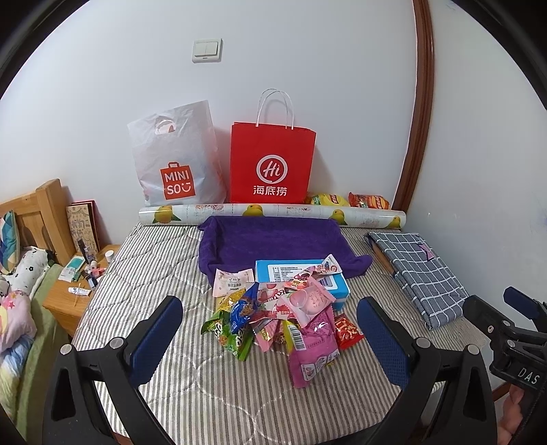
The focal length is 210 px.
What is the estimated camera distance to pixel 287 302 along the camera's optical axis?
0.920ft

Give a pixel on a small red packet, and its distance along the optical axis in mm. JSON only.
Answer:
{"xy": [347, 330], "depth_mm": 301}

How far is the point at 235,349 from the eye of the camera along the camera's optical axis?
0.271m

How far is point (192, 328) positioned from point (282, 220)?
0.371m

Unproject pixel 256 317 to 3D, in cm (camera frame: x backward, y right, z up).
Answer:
(-26.5, -1.8, -10.6)

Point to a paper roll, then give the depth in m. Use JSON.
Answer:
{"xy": [273, 212], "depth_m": 0.570}

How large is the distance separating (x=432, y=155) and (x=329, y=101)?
17.82 inches

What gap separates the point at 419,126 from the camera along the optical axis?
23.04 inches

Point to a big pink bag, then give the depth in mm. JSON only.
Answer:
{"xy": [312, 346], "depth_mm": 243}

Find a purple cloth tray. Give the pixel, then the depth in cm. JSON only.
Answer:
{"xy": [277, 240], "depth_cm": 54.1}

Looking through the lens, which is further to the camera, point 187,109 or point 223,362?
point 187,109

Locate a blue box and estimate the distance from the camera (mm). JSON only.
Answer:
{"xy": [285, 272], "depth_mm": 361}

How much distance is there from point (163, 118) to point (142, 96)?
0.231 meters

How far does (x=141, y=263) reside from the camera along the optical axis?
418 millimetres

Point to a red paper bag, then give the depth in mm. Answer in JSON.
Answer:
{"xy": [271, 164], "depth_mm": 547}

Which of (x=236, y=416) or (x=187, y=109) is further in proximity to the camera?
(x=187, y=109)

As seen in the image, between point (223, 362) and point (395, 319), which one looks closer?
point (223, 362)

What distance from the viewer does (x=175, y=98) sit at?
0.493m

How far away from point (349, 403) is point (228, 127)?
0.726m

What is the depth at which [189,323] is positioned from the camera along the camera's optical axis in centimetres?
31.4

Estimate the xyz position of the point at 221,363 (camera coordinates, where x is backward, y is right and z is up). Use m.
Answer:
(-0.263, -0.072, -0.185)

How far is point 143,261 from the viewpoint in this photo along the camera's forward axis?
424 millimetres

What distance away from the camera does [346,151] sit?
0.671 metres
